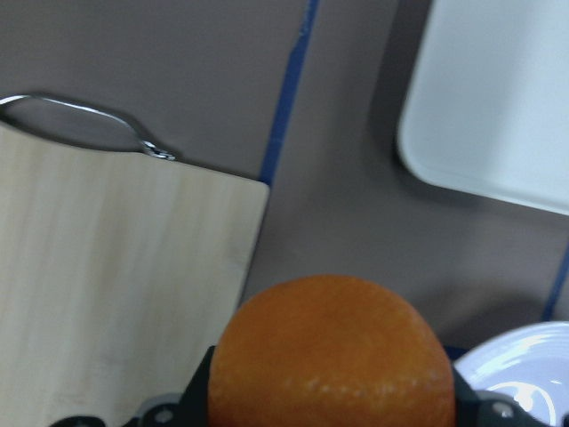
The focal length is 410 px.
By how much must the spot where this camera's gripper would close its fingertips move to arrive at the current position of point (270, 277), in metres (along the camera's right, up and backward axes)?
(-0.023, 0.016, -0.114)

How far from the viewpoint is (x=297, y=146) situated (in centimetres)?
26.5

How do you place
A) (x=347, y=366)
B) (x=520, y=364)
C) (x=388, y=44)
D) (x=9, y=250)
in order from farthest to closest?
(x=520, y=364), (x=388, y=44), (x=9, y=250), (x=347, y=366)

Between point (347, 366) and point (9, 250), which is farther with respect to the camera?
point (9, 250)

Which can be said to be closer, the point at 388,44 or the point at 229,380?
the point at 229,380

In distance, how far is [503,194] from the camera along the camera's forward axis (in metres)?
0.294

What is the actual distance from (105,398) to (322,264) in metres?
0.160

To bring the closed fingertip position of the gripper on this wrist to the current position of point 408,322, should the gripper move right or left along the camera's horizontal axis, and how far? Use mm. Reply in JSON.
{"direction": "right", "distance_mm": 22}

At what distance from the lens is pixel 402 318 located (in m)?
0.117

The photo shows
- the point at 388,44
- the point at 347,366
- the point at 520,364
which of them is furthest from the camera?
the point at 520,364

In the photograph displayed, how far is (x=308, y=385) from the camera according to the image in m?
0.095

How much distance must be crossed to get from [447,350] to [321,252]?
0.413 ft

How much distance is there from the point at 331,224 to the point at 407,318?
0.161m

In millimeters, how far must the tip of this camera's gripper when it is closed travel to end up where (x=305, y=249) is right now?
121

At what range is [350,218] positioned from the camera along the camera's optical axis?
279mm

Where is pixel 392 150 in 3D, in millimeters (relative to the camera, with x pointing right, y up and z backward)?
(71, 43, -276)

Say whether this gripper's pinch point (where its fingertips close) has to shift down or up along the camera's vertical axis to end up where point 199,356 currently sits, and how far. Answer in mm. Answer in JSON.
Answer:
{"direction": "down", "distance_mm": 32}

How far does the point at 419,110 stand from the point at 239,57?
0.396 ft

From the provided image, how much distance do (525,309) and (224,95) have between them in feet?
0.892

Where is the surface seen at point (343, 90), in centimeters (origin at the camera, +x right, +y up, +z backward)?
(3.6, 8.0, -26.4)

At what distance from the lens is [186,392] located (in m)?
0.120

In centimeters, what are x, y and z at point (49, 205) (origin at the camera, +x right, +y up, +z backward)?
(-13.4, 0.5, -23.3)

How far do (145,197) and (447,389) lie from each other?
0.191 m

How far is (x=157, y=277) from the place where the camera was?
0.249 m

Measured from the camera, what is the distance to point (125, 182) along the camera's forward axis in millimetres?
239

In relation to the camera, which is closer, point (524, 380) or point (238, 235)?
point (238, 235)

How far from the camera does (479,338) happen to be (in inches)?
12.26
